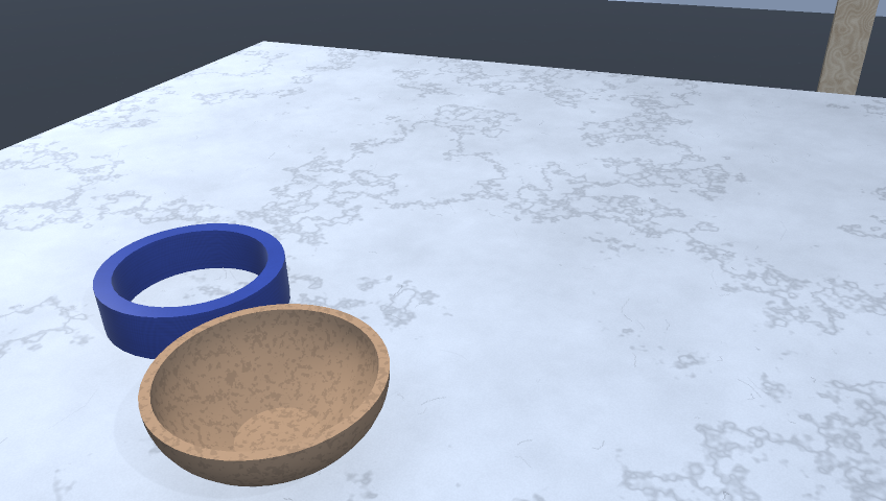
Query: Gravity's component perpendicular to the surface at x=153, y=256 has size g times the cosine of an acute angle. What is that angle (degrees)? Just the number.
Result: 90
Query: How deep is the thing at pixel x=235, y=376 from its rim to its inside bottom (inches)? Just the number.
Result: 1.3
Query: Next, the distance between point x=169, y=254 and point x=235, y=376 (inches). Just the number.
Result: 4.8
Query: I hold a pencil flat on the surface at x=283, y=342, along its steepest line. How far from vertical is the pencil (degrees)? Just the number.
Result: 32
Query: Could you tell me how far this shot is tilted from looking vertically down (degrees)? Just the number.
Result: 61
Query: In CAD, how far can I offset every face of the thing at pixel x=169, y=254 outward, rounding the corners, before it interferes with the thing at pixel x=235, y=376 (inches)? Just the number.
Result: 1.0
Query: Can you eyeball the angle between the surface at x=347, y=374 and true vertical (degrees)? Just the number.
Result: 43
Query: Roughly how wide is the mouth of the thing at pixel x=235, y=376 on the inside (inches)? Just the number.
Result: 3.3
